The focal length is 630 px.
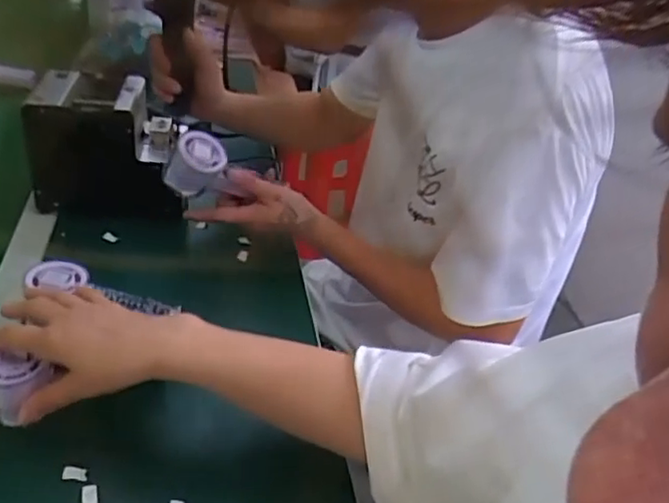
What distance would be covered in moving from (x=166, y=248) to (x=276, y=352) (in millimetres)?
351

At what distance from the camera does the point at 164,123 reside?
832 millimetres

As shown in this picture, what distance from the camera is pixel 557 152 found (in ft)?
1.917

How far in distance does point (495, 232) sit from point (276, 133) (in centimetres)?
47.0

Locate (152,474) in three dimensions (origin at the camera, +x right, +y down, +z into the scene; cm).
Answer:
(-16.4, 20.1, 56.6)

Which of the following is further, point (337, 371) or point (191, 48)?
point (191, 48)

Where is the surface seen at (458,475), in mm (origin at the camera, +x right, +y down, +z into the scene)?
(74, 134, 377)

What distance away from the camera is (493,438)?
0.353m

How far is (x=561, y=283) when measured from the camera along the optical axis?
792mm

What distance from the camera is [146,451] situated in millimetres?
576

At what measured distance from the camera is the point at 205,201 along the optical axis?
2.450 ft

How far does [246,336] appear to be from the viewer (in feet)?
1.677

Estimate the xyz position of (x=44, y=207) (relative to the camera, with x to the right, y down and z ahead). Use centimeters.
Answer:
(-37.7, -5.7, 81.7)

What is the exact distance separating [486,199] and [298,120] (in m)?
0.436

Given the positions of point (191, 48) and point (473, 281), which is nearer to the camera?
point (473, 281)

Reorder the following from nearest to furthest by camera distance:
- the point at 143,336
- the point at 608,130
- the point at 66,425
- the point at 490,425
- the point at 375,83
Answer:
the point at 490,425
the point at 143,336
the point at 66,425
the point at 608,130
the point at 375,83

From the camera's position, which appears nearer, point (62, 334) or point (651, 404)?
point (651, 404)

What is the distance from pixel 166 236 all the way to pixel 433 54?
400 millimetres

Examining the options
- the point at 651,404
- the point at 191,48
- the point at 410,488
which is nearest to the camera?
the point at 651,404

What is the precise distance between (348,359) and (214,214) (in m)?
0.316

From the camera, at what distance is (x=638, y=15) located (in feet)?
1.831

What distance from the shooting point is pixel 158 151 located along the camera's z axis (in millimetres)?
806

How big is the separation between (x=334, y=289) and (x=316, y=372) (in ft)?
1.451
